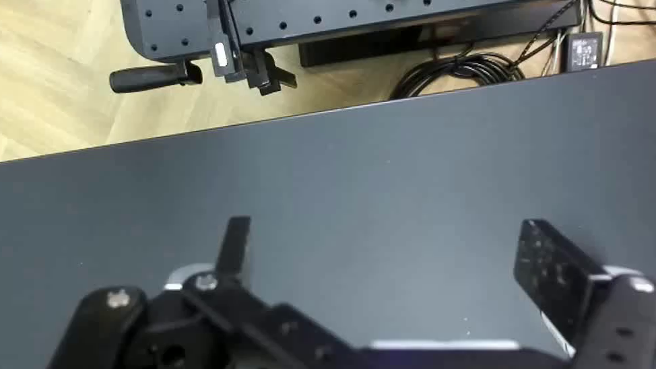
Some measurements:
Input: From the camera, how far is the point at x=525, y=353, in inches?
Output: About 3.9in
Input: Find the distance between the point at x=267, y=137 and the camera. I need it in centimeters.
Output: About 44.7cm
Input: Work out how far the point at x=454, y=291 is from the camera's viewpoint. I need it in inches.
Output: About 17.7in
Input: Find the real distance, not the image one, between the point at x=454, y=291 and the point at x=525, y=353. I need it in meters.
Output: About 0.364m
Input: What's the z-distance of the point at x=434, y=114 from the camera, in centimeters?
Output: About 42.7cm
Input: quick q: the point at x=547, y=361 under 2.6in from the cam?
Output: No
